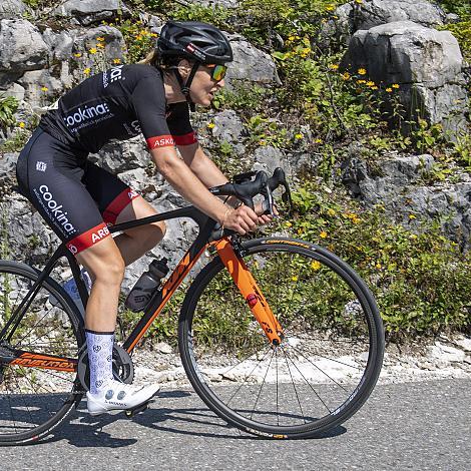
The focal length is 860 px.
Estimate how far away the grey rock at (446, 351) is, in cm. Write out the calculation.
Edge pixels: (427, 348), (464, 359)
Real span ≈ 27.4 cm
Apparent span = sqrt((464 - 427)^2 + (359 - 348)^2) = 39 px
Depth = focal length * real span / apparent span = 860 * 27.4 / 39 = 604.2 cm
